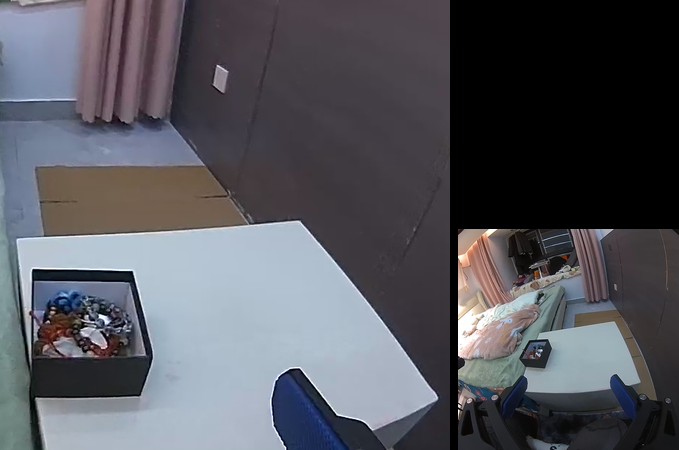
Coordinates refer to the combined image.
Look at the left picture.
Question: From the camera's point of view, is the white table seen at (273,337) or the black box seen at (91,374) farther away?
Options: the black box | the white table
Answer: the white table

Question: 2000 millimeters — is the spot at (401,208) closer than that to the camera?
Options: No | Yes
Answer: Yes

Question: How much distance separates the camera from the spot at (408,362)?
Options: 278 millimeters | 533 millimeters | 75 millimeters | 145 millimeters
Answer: 533 millimeters

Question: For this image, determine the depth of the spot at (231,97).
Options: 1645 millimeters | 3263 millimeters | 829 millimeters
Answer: 1645 millimeters

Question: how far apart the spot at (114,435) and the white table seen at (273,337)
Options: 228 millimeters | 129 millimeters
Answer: 228 millimeters

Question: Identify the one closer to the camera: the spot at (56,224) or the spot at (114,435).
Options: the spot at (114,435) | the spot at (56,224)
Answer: the spot at (114,435)

